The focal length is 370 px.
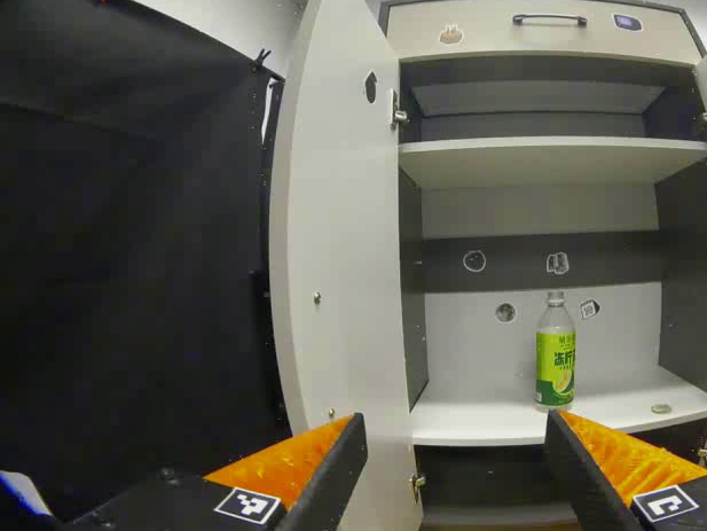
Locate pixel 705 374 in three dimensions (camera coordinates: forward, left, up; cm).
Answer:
(34.5, -52.2, -20.8)

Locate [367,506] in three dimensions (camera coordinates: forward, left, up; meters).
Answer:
(0.270, 0.007, -0.248)

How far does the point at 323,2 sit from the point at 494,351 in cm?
66.3

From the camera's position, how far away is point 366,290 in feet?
1.086

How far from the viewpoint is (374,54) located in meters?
0.348

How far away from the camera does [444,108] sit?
617mm

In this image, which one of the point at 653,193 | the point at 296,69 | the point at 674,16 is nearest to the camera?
the point at 296,69

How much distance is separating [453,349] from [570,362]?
0.817 feet

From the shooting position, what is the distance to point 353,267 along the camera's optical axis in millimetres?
305

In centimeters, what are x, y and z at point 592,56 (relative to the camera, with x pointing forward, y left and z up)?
(34.4, -30.3, 33.3)

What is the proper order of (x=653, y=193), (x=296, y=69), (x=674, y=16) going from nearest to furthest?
(x=296, y=69) < (x=674, y=16) < (x=653, y=193)

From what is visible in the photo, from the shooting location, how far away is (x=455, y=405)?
54.6cm

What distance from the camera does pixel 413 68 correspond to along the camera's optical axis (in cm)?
46.0

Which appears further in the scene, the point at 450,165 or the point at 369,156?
the point at 450,165

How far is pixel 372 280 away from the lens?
0.351 meters

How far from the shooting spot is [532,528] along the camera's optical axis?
0.369 m

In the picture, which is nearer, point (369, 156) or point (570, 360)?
point (369, 156)

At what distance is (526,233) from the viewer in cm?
61.5

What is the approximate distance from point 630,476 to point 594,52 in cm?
54.2

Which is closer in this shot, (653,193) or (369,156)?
(369,156)

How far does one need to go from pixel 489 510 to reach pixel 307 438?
20.41 inches

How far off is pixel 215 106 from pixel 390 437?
40.20 inches

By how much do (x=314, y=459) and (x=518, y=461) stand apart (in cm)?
65.8
